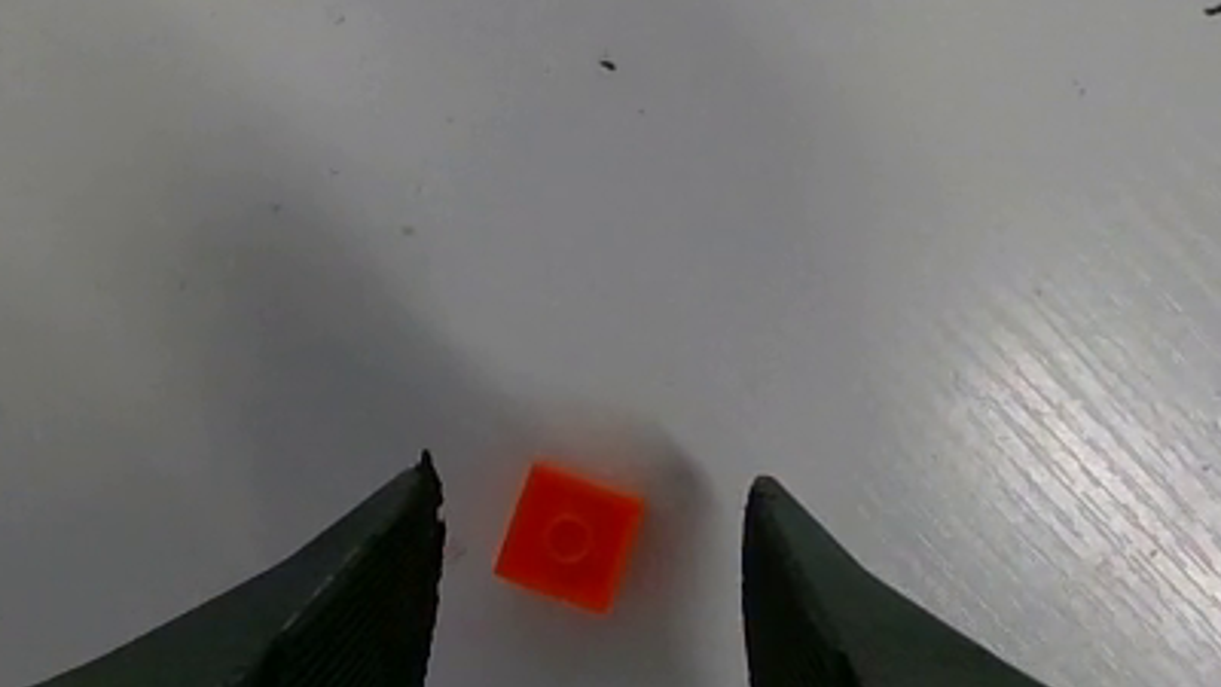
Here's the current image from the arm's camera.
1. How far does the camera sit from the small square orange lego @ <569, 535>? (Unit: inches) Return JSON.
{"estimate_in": 6.3}
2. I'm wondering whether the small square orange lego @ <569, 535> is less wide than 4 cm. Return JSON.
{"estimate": true}
